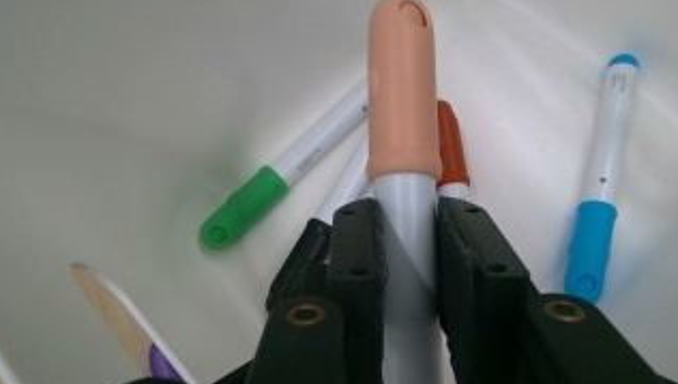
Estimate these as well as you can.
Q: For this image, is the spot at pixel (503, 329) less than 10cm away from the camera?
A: Yes.
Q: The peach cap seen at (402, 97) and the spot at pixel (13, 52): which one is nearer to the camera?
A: The peach cap seen at (402, 97).
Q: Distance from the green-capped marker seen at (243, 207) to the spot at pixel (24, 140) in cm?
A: 10.1cm.
